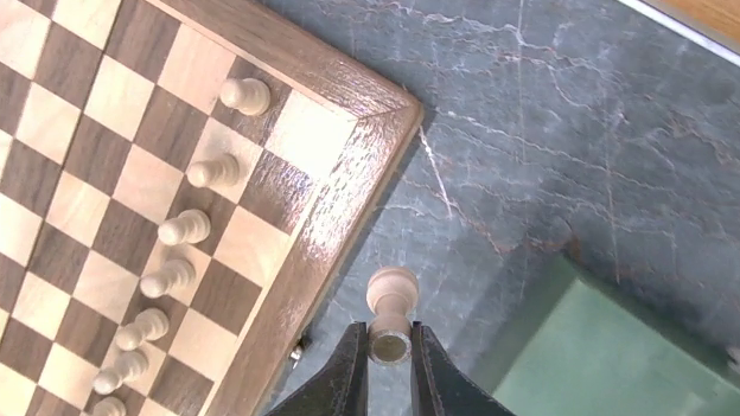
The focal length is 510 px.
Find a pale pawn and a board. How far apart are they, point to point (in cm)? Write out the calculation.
Pale pawn: at (150, 327), depth ≈ 25.7 cm
Board: at (80, 109), depth ≈ 24.7 cm
Difference across the image ≈ 11.1 cm
Depth difference = 25.7 - 24.7 = 1.0 cm
Total distance = √(difference across the image² + depth difference²) = √(11.1² + 1.0²) = 11.1 cm
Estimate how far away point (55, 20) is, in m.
0.238
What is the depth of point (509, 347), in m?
0.242
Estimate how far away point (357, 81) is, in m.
0.226
